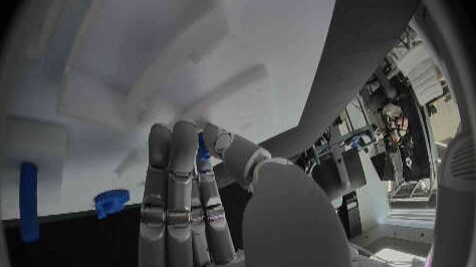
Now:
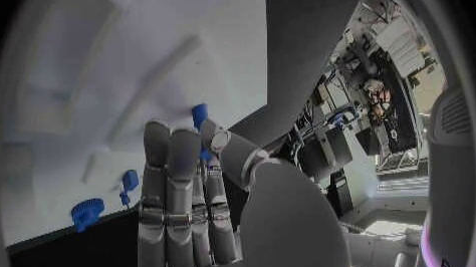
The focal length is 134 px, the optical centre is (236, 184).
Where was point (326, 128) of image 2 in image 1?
[343, 149]
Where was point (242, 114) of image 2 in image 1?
[275, 133]
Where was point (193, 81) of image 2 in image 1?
[247, 102]
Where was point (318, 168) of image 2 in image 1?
[332, 187]
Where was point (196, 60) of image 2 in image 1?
[256, 85]
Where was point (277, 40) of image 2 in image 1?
[320, 75]
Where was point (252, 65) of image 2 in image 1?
[296, 95]
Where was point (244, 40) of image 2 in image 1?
[297, 75]
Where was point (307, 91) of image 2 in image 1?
[334, 116]
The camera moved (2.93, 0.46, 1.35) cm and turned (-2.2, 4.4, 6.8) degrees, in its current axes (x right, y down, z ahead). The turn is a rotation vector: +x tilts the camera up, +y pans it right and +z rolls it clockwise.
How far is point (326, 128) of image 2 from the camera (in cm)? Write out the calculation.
Same point in image 1: (343, 149)
Lens distortion: too large to triangulate
Estimated depth ≈ 104.0 cm
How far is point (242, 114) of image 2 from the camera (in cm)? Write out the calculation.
Same point in image 1: (275, 133)
Lens distortion: too large to triangulate
Estimated depth ≈ 20.1 cm
